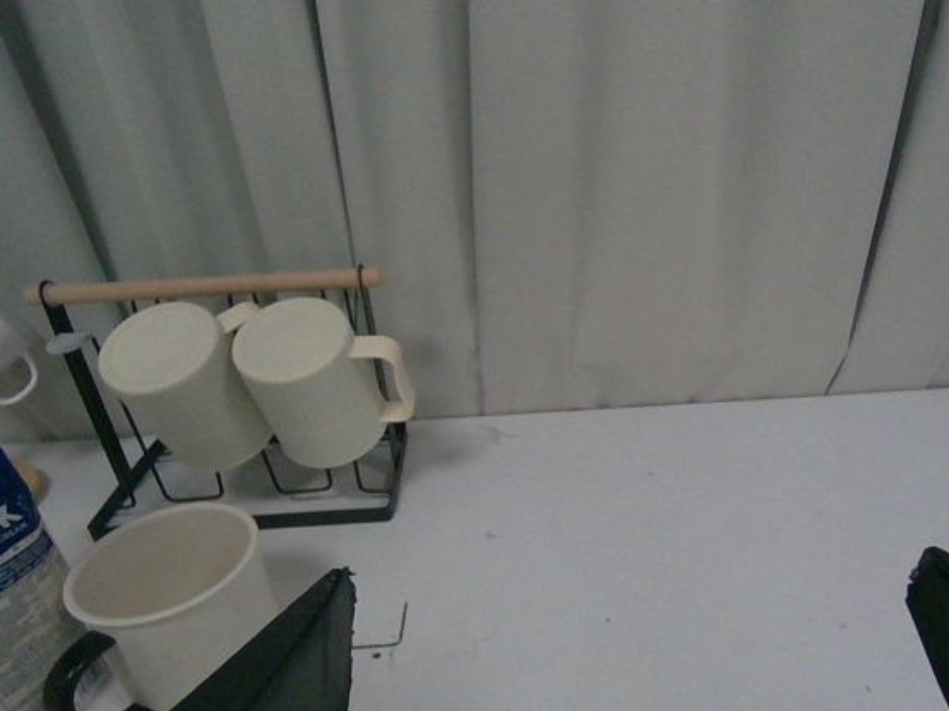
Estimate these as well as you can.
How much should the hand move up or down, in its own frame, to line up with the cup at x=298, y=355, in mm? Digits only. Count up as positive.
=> -110
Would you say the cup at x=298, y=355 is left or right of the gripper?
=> left
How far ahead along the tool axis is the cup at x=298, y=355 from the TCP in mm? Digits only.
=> 314
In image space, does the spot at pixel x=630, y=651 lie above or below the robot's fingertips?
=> below
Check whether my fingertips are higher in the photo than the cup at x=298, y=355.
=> no
